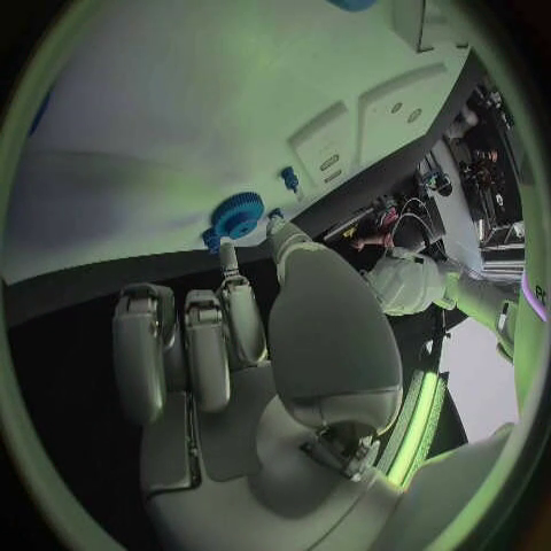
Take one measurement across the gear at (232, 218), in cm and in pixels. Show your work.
Physical size ≈ 5.7 cm
Edge pixels: (214, 228), (263, 203)
Size in pixels = √((263 − 214)² + (228 − 203)²) = 55 px
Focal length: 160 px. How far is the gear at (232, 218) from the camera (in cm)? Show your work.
Depth = focal length × physical size / size in pixels = 160 × 5.7 / 55 = 16.6 cm
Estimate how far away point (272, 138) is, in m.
0.097
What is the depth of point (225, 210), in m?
0.141
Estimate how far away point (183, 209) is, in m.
0.118
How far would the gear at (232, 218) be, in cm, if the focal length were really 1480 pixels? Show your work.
Depth = focal length × physical size / size in pixels = 1480 × 5.7 / 55 = 153.4 cm
